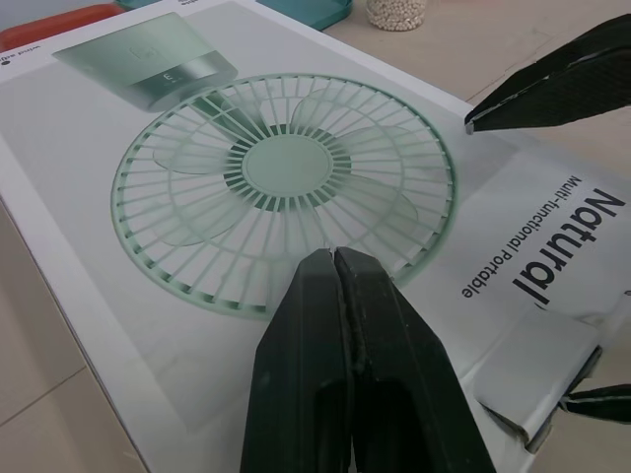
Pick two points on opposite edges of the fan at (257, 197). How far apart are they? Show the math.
Actual size: about 10.9 cm
Opposite edges: (117, 233), (446, 149)
Size in pixels = sqrt((446 - 117)^2 + (233 - 149)^2) = 340 px
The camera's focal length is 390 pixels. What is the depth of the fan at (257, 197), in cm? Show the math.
Distance = focal length * actual size / size in pixels = 390 * 10.9 / 340 = 12.5 cm
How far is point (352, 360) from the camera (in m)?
0.063
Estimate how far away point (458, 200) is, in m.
0.121
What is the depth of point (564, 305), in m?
0.099
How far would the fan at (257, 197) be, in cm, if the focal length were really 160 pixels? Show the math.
Distance = focal length * actual size / size in pixels = 160 * 10.9 / 340 = 5.1 cm
